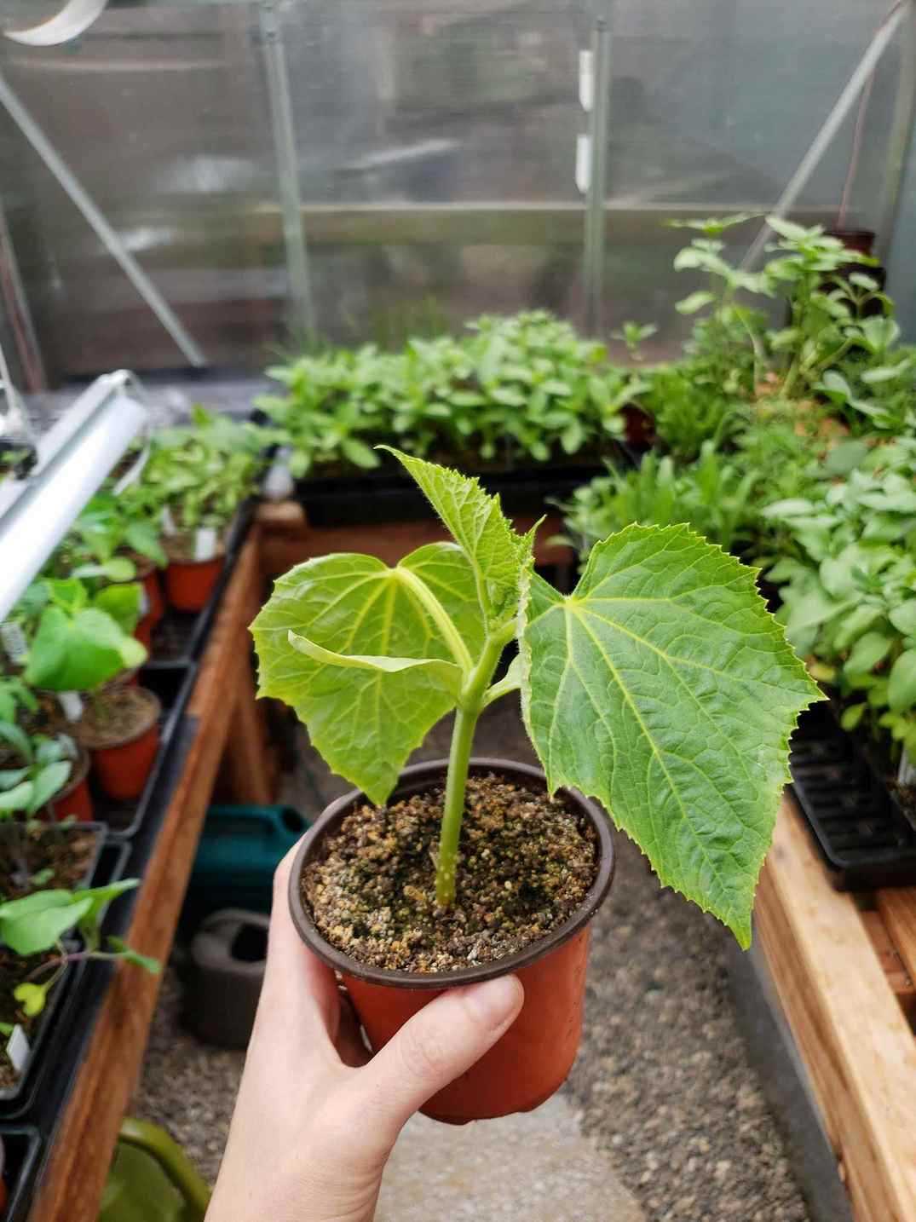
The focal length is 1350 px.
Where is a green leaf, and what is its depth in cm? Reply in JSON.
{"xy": [668, 706], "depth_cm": 37.8}
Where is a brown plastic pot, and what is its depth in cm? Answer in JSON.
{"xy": [534, 967], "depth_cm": 42.9}
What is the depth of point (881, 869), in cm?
60.3
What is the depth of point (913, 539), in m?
0.614
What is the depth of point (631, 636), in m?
0.383
